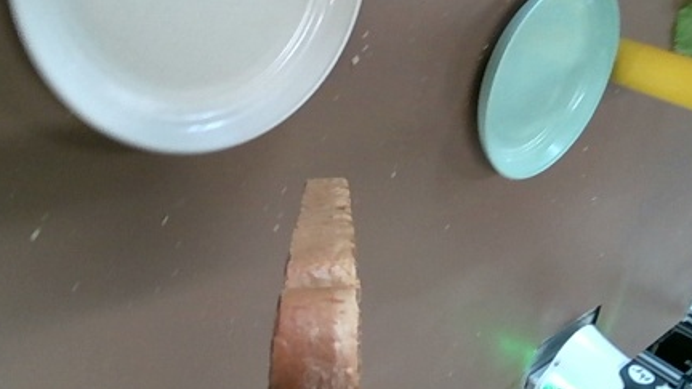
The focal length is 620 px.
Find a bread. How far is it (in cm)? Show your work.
Pixel: (316, 362)
Edges: (273, 342), (358, 342)
Size in the image = 358 − 273 = 85 px
True size ≈ 1.8 cm
Depth = focal length × true size ÷ size in the image = 620 × 1.8 ÷ 85 = 13.1 cm
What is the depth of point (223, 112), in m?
0.37
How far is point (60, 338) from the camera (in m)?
0.38
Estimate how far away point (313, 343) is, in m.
0.13
